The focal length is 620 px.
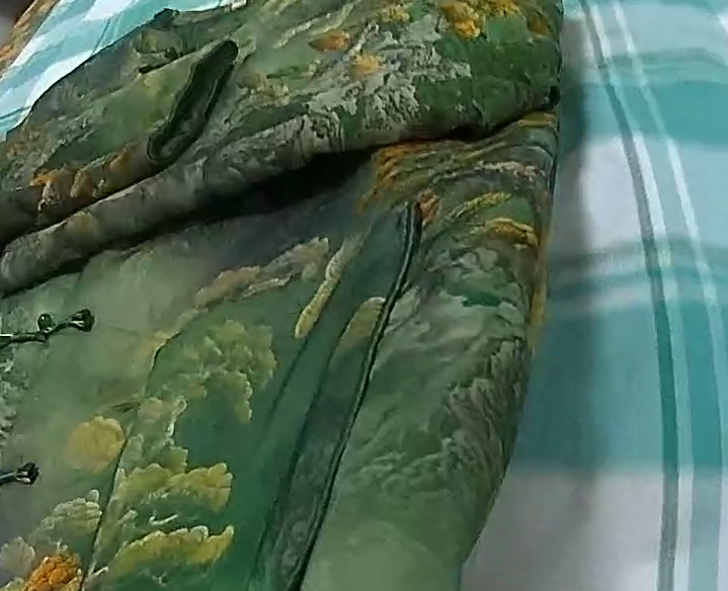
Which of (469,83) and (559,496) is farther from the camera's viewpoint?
(469,83)

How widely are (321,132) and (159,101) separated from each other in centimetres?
12.2

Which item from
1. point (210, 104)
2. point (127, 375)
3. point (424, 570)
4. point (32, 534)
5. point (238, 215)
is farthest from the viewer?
point (210, 104)

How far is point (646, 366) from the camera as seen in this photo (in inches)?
8.74

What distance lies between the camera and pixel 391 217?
0.223 metres

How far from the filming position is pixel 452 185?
0.231m

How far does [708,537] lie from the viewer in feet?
0.578

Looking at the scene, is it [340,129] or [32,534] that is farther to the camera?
[340,129]

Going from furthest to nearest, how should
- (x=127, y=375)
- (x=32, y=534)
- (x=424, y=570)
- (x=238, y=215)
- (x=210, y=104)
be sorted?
(x=210, y=104) → (x=238, y=215) → (x=127, y=375) → (x=32, y=534) → (x=424, y=570)

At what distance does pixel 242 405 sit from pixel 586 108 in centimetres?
26.2

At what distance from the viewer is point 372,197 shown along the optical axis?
0.791 ft

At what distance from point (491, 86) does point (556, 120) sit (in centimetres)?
3.3

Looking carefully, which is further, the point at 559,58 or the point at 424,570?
the point at 559,58

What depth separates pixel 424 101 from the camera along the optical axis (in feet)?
0.854

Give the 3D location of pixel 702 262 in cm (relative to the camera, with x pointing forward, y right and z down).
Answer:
(24.6, 14.6, -2.3)

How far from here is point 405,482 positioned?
11.2 centimetres

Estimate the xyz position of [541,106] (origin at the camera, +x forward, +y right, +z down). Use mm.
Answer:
(274, 80, -91)

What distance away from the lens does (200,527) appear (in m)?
0.165

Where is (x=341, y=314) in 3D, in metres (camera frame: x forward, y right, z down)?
(0.198, -0.007, 0.006)

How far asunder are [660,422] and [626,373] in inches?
0.95

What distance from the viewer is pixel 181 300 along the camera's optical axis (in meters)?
0.246

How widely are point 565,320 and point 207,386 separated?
0.465 feet

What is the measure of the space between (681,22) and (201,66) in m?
0.315
